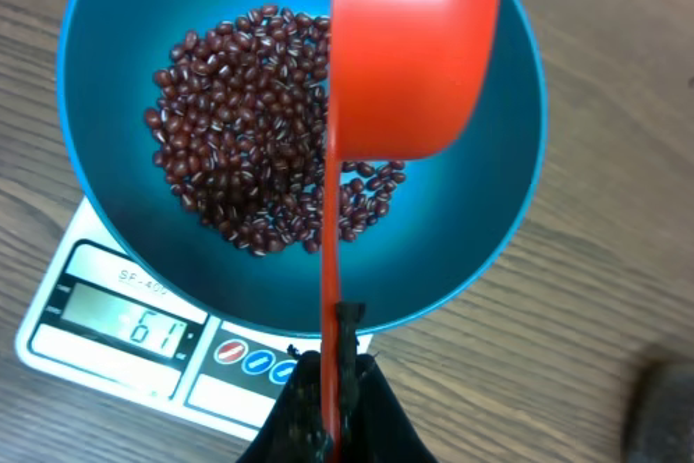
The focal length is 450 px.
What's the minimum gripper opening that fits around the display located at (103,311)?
0.017 m

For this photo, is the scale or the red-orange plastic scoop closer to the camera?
The red-orange plastic scoop

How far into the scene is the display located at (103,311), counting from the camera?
0.206 m

